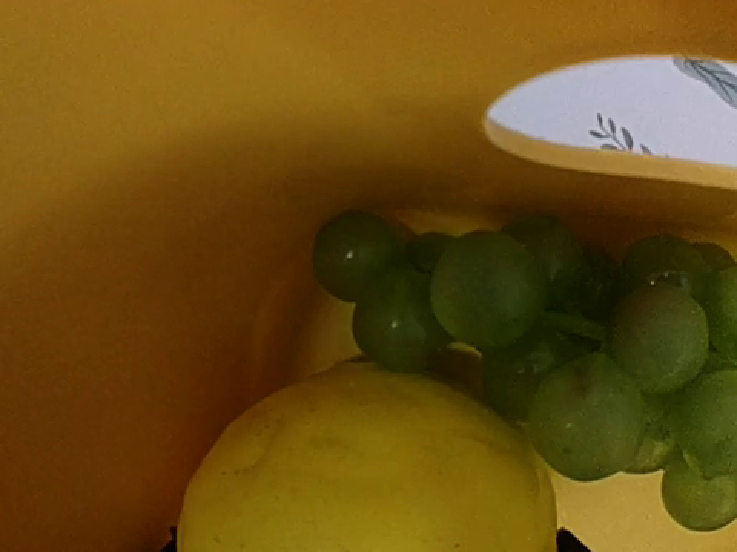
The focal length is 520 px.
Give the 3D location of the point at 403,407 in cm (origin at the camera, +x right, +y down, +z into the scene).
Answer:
(0.6, 2.1, 8.2)

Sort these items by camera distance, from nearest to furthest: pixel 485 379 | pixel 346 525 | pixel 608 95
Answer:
pixel 346 525 < pixel 485 379 < pixel 608 95

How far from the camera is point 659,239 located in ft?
0.283

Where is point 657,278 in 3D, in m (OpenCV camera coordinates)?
(0.051, 0.000, 0.083)

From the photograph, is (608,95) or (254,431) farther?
(608,95)

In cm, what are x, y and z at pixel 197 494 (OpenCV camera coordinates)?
(-2.8, 3.5, 7.6)

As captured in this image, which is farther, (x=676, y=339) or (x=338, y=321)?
(x=338, y=321)

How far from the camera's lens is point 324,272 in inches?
3.95

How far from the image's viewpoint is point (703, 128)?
0.355ft

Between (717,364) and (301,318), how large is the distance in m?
0.088

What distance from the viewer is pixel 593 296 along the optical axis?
0.088 meters

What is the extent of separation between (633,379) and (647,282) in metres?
0.016

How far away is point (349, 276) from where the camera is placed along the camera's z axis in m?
0.097

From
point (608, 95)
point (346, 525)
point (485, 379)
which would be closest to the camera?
point (346, 525)

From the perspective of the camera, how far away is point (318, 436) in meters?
0.077

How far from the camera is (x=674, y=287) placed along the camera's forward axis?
0.074 meters

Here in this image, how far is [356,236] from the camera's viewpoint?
9.7 centimetres

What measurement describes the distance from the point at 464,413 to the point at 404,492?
0.020 m

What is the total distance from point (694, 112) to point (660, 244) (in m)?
0.050

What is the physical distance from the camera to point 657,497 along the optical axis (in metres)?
0.115

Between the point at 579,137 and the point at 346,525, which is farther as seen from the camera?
the point at 579,137

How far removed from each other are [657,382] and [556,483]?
0.201 ft
